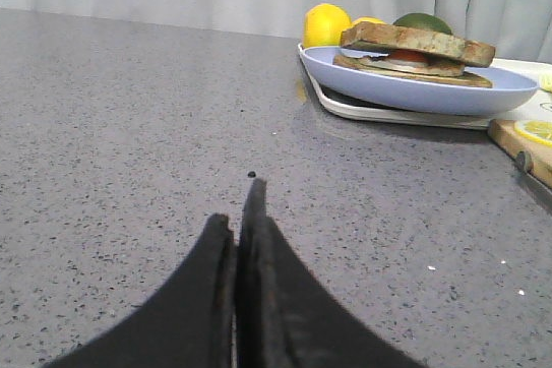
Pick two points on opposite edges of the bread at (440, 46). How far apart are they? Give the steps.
Real size ≈ 14.5 cm
Edge pixels: (342, 32), (494, 54)
Size in the image = √((494 - 342)² + (54 - 32)²) = 154 px
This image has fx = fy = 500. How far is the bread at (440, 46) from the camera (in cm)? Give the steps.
Depth = focal length · real size / size in the image = 500 · 14.5 / 154 = 47.1 cm
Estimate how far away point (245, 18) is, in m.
0.77
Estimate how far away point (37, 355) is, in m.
0.19
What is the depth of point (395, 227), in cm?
29.9
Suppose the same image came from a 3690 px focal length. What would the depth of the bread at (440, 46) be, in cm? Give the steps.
Depth = focal length · real size / size in the image = 3690 · 14.5 / 154 = 347.4 cm
